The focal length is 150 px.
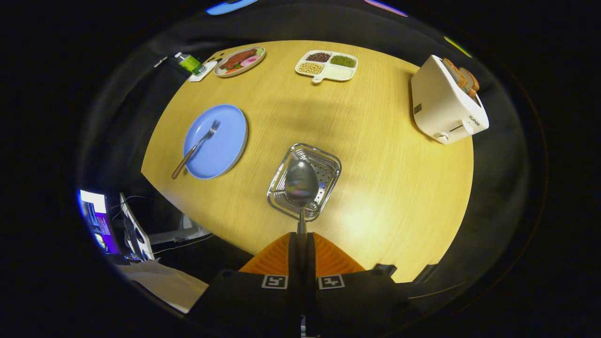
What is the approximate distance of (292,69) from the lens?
1.086ft

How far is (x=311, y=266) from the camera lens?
83mm

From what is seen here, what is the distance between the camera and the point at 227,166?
287 millimetres

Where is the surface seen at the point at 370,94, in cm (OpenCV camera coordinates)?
(15.4, -21.6, 28.9)

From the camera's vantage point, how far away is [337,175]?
0.885 feet

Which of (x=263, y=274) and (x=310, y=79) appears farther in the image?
(x=310, y=79)

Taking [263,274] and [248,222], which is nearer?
[263,274]

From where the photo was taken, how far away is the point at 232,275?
0.203 feet

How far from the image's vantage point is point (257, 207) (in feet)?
0.963

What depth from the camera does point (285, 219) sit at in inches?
11.10

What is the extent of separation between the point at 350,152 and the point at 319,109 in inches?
4.95

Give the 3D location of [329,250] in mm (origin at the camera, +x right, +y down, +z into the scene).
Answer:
(20, 68, 106)

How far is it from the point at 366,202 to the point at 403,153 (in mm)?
137

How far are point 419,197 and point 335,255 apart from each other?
25.2 cm

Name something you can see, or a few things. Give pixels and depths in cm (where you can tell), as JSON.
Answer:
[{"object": "green bottle", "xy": [191, 63]}, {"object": "monitor", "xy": [96, 218]}, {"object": "blue plate", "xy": [225, 141], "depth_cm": 32.1}, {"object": "square wire cutlery holder", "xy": [324, 162]}, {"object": "fork", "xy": [192, 150], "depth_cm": 30.2}, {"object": "white toaster", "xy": [443, 105]}]

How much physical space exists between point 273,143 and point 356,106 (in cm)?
20.4

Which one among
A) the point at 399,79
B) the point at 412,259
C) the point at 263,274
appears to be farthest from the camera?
the point at 399,79

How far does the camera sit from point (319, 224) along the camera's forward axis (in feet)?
0.878
